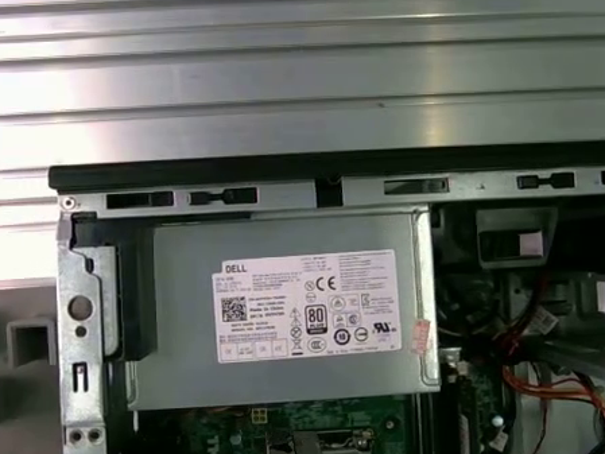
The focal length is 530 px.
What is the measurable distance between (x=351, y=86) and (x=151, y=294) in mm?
241

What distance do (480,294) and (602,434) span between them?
11.4cm

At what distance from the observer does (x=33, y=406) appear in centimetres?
35.1

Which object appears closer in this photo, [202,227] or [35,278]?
[202,227]

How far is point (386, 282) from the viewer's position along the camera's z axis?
226 mm

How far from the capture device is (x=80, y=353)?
0.20m

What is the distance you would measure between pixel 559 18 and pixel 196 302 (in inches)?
14.06

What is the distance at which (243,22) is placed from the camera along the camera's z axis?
15.27 inches

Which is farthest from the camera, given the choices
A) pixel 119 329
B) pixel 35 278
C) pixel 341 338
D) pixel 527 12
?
pixel 527 12

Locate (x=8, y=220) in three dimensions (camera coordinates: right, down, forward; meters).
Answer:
(-0.209, -0.005, 0.362)

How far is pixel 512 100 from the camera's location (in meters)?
0.41

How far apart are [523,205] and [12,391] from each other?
1.115ft

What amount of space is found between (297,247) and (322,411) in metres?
0.18

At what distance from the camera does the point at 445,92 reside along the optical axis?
400 mm

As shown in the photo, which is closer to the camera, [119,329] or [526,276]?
[119,329]

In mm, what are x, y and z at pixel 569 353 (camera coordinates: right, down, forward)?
(156, 74, 321)

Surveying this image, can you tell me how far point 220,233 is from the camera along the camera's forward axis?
0.22 m

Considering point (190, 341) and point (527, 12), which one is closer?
point (190, 341)

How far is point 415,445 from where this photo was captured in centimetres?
36.0

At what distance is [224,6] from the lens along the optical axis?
387 mm

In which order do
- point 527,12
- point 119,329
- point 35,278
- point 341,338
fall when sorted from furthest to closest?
point 527,12 → point 35,278 → point 341,338 → point 119,329

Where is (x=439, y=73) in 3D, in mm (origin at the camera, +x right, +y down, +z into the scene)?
(100, -112, 401)
